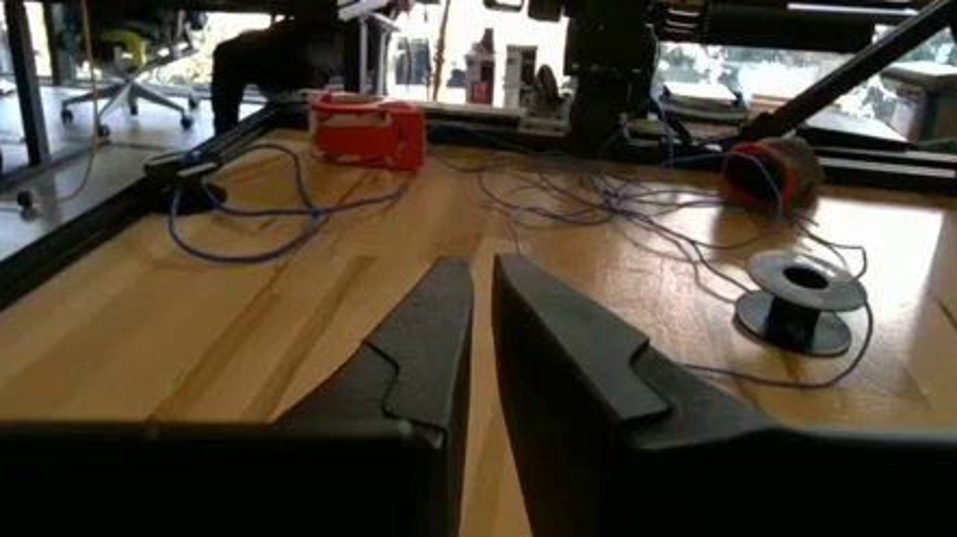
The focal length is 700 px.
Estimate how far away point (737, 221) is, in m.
0.609
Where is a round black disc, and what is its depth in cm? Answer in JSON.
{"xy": [784, 334], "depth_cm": 43.6}
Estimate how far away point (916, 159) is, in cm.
72.5
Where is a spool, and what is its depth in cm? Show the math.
Location: (810, 291)
Endpoints: (786, 347), (815, 258)
Size in pixels = √((815 − 786)² + (347 − 258)²) = 94 px
Actual size ≈ 6.2 cm
Depth = focal length × actual size / size in pixels = 700 × 6.2 / 94 = 46.2 cm
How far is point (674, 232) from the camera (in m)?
0.585
